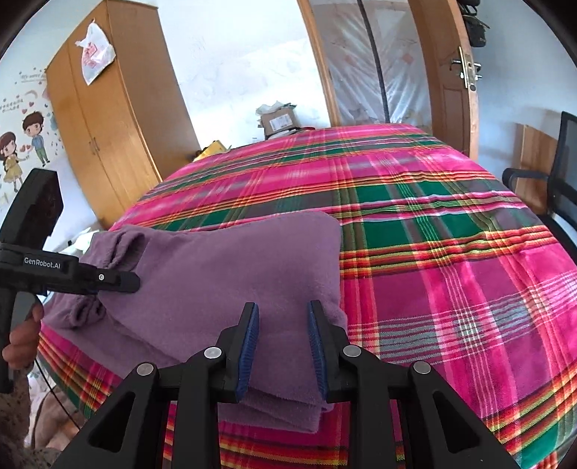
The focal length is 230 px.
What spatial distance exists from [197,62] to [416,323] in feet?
5.68

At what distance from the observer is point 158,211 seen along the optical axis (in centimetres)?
39.8

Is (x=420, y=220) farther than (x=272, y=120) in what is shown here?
No

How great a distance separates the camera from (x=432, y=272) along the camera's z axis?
0.14 m

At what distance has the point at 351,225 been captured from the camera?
21.0 cm

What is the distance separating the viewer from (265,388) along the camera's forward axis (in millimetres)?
95

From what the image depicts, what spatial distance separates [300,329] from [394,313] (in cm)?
6.1

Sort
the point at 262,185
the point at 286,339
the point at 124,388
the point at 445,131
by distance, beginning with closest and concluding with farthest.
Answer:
1. the point at 124,388
2. the point at 286,339
3. the point at 262,185
4. the point at 445,131

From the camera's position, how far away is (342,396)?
5.9 cm

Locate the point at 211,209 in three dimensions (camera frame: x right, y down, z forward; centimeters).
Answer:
(-11.2, -3.8, 32.5)

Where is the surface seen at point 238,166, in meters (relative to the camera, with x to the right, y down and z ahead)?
(-0.109, -0.149, 0.482)

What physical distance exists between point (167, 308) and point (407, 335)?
164 mm

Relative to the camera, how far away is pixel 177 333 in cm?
13.0

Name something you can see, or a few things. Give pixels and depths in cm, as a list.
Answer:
- garment (231, 276): 15.4 cm

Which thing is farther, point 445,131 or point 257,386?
point 445,131

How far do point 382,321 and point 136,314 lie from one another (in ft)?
0.61

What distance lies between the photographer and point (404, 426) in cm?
4.7

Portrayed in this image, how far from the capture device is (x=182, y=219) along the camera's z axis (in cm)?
32.7
